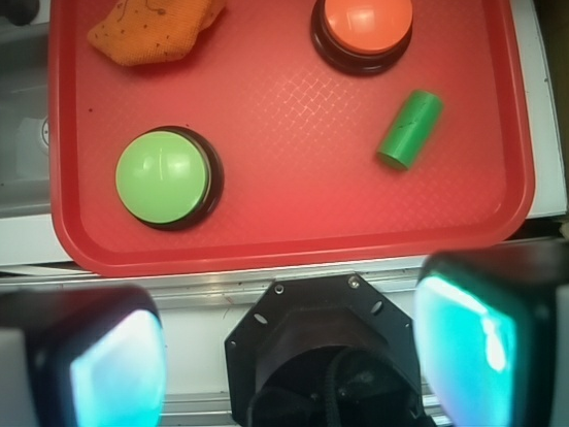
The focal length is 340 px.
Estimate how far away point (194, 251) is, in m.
0.288
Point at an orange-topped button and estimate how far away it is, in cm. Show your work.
Position in the image: (367, 17)
Edge pixels: (324, 7), (411, 16)
Size in pixels = sqrt((411 - 324)**2 + (16 - 7)**2) = 87 px
True size ~ 7.1 cm
Depth = focal length * true size / size in pixels = 340 * 7.1 / 87 = 27.7 cm
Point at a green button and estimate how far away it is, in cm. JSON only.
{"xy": [164, 178], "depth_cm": 25.8}
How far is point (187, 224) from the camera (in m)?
0.278
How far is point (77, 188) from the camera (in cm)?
29.2
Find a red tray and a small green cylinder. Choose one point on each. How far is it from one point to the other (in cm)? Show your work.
Red tray: at (291, 231), depth ~ 29.2 cm
Small green cylinder: at (410, 129), depth ~ 27.4 cm
Gap in the image plane ~ 12.9 cm
Depth gap = 29.2 - 27.4 = 1.8 cm
Total distance = sqrt(gap in the image plane**2 + depth gap**2) = sqrt(12.9**2 + 1.8**2) = 13.0 cm
